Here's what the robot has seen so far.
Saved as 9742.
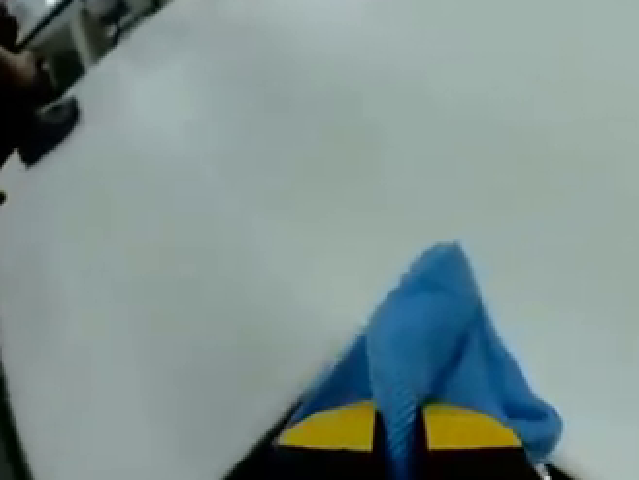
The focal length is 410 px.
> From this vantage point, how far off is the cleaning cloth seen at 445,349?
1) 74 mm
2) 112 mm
2) 112 mm
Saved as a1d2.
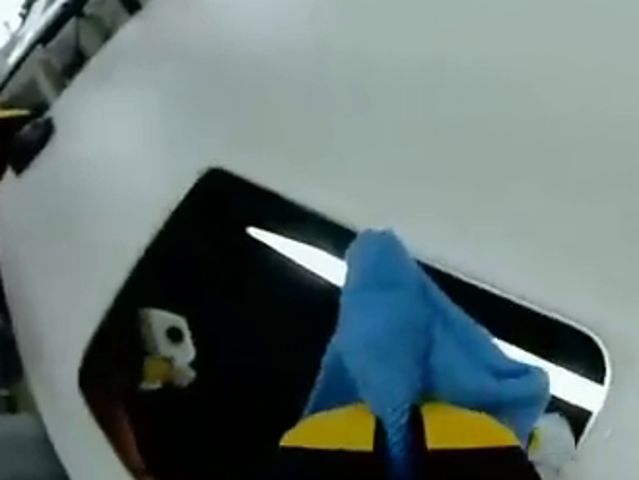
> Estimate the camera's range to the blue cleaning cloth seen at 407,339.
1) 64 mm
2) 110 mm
2) 110 mm
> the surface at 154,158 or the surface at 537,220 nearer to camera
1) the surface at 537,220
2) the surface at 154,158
1) the surface at 537,220
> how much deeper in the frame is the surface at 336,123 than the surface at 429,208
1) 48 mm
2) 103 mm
1) 48 mm
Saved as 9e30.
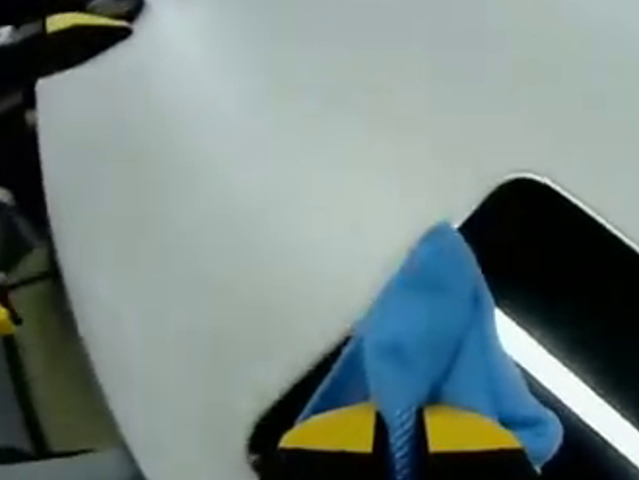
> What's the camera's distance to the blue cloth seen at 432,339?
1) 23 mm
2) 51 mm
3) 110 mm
3) 110 mm
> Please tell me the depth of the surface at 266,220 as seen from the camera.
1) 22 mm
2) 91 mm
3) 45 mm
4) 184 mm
4) 184 mm
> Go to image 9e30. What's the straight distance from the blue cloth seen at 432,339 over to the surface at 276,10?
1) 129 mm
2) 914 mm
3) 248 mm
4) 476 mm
3) 248 mm
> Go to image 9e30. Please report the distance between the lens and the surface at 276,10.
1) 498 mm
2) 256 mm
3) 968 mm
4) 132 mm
2) 256 mm
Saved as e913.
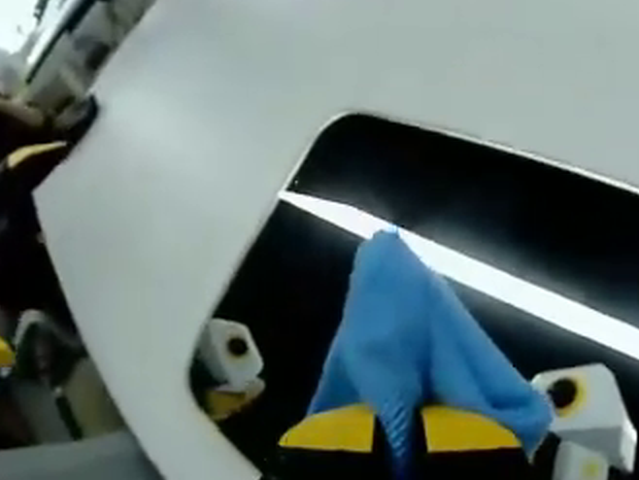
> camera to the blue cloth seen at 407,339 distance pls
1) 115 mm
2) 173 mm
1) 115 mm
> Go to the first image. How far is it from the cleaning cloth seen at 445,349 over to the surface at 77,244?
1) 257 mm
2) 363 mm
1) 257 mm
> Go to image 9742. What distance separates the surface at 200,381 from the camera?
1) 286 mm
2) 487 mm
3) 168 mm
3) 168 mm
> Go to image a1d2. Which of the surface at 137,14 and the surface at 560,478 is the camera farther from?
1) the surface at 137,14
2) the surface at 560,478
1) the surface at 137,14
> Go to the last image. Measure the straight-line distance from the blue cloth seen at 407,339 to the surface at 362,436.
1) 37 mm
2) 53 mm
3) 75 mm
1) 37 mm
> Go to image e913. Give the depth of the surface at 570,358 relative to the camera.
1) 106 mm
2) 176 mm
1) 106 mm
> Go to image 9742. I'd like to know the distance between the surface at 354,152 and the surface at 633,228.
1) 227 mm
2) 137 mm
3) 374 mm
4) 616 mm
2) 137 mm
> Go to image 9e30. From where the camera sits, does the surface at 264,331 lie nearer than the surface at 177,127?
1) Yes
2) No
1) Yes
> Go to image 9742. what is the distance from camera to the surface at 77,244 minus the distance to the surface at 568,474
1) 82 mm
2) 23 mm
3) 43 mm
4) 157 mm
4) 157 mm
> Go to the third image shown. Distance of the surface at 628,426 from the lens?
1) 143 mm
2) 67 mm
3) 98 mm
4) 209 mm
3) 98 mm
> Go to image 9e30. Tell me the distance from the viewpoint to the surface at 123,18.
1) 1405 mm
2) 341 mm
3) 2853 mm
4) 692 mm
2) 341 mm
